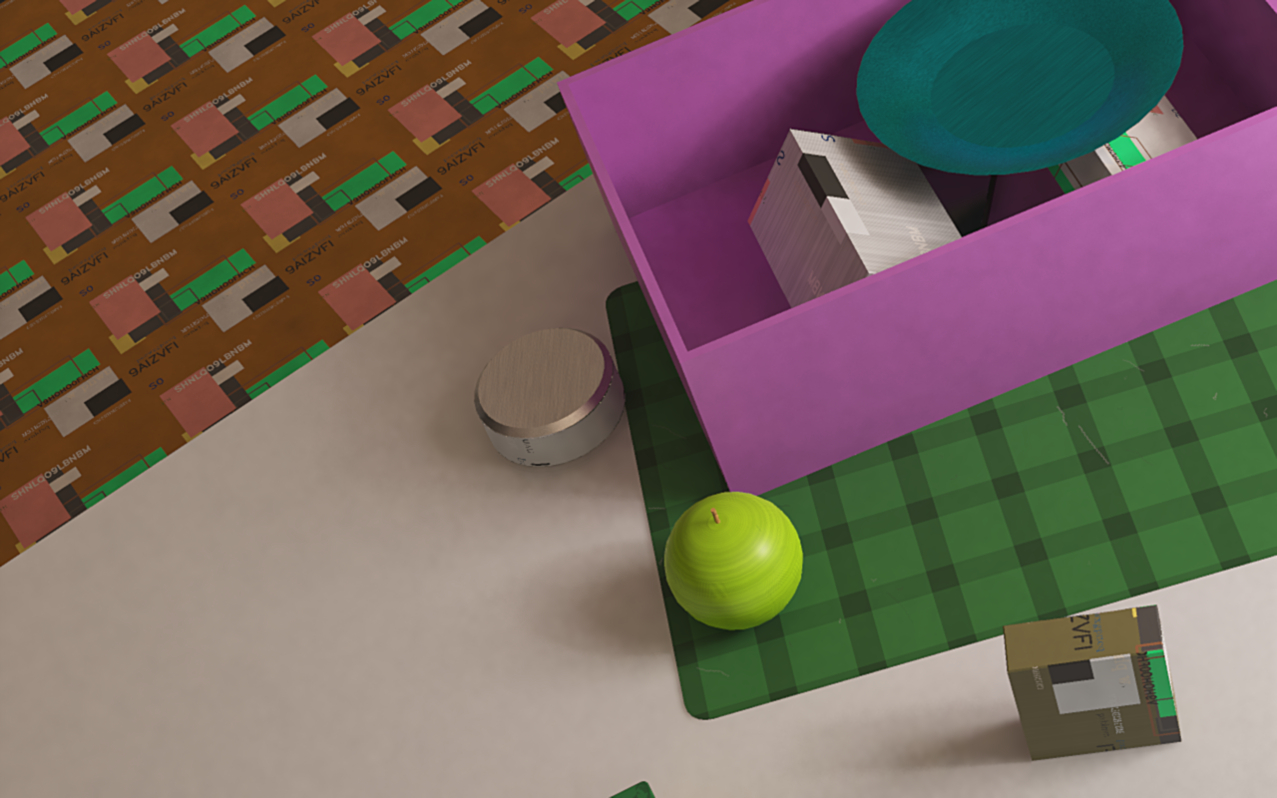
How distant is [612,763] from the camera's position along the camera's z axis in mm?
1238

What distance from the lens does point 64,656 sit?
1395 millimetres

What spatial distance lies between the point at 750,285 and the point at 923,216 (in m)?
0.14

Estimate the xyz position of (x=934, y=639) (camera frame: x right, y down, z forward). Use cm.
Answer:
(15.3, 12.5, 123.2)

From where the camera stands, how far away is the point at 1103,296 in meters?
1.30

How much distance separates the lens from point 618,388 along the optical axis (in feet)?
4.55

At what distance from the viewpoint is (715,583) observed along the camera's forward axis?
1.23 meters

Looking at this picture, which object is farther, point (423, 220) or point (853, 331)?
point (423, 220)

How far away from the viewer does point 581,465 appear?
4.536 feet

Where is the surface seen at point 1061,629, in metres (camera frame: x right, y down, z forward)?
(0.199, 0.109, 1.121)

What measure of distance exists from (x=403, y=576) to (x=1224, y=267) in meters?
0.49

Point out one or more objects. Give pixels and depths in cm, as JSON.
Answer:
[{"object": "plate", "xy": [1015, 79], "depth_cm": 137.0}, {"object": "can", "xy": [550, 397], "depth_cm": 137.4}]

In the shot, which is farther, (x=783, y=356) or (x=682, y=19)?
(x=682, y=19)

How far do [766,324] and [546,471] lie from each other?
204mm

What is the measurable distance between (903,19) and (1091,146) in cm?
17.1

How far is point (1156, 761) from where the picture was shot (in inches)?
45.30

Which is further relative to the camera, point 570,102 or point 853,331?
point 570,102

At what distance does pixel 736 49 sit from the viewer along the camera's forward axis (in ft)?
4.72
